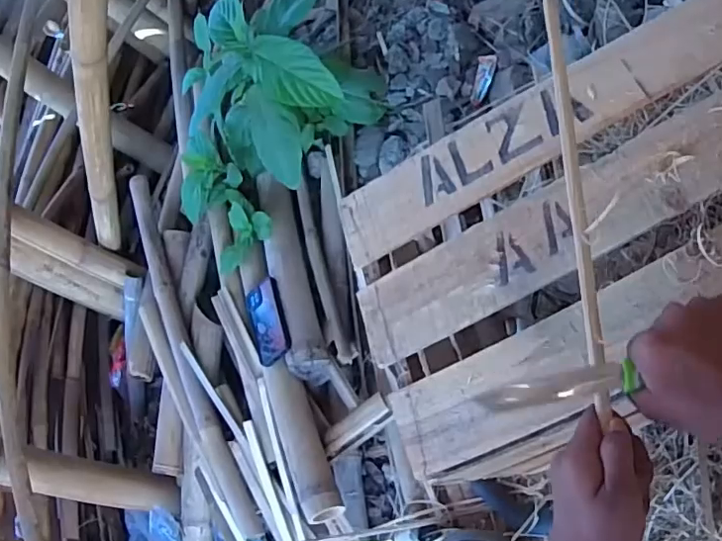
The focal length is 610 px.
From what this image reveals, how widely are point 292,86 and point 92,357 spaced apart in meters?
1.06

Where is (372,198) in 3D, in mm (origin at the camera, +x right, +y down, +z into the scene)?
(14, -85, 722)

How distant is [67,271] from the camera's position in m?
1.36

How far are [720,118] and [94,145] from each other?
1035 millimetres

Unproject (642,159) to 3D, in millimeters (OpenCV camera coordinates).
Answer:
(267, -105, 529)

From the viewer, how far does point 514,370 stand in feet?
1.82

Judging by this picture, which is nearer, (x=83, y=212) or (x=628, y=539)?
(x=628, y=539)

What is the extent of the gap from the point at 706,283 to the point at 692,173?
10.9 centimetres

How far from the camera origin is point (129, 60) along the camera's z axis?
1.99 metres

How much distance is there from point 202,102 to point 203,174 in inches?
6.30

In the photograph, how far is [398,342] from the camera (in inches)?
25.34

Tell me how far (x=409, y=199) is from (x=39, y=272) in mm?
1100

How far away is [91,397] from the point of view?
1.67m

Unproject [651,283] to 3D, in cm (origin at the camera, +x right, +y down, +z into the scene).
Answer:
(25.4, 1.6, 49.4)

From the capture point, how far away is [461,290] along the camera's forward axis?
610 millimetres

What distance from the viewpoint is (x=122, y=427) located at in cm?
160.7

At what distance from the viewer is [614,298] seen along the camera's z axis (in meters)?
0.51

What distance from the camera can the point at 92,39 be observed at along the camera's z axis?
82.0cm

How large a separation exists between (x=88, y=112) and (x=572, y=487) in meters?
0.97
